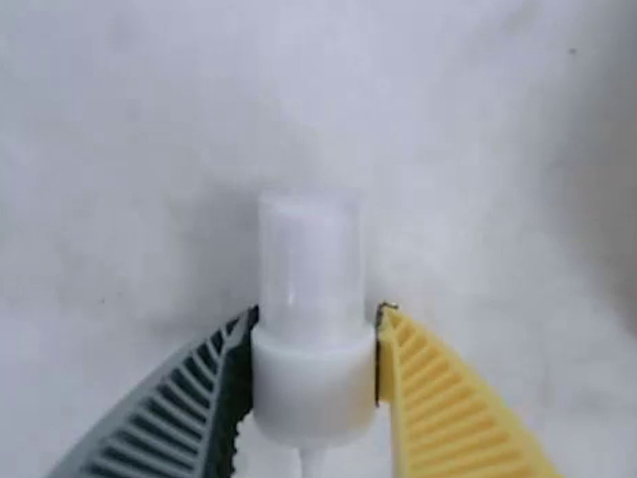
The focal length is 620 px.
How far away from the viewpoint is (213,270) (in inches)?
4.98

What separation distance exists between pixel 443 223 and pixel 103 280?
0.070m

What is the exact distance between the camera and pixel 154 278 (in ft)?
0.414

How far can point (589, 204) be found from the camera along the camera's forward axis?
0.128 metres

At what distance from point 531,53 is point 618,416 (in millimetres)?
84

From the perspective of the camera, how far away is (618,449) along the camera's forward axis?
0.473 ft

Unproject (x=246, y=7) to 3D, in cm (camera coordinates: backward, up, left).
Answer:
(-11.4, 4.2, 1.3)

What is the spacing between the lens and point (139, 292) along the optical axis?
127mm

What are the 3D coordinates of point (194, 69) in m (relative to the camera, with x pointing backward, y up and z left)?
(-0.116, 0.031, 0.023)

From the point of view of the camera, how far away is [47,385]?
13.2 centimetres

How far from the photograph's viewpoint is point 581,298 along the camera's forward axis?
13.4 cm

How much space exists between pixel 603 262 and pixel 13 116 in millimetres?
121

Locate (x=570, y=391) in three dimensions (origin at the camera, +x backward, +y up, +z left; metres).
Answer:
(-0.140, -0.034, -0.055)

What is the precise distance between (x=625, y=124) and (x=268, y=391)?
8.6 centimetres

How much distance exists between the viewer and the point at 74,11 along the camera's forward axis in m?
0.112

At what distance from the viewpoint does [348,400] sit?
4.37 inches

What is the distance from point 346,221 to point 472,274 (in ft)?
0.123

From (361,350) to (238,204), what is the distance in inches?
1.47
